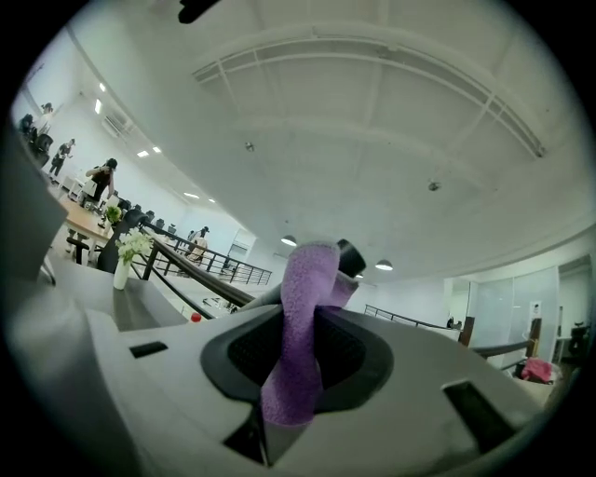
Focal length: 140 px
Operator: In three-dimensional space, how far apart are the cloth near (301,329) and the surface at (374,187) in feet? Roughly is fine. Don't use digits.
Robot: ten feet
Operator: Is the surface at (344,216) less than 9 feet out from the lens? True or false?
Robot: false
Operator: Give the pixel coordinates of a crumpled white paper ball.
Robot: not in frame
